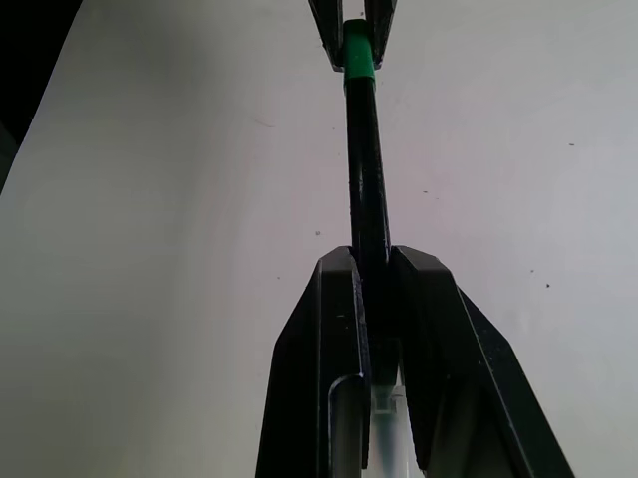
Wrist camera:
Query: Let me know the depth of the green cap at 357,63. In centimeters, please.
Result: 11.0 centimeters.
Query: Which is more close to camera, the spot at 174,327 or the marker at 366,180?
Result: The marker at 366,180.
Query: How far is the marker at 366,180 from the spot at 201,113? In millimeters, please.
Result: 136 millimeters.
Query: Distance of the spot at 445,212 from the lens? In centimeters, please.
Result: 18.0 centimeters.
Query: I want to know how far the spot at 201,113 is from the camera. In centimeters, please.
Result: 20.1 centimeters.
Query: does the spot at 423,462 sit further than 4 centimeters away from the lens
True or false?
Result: True.
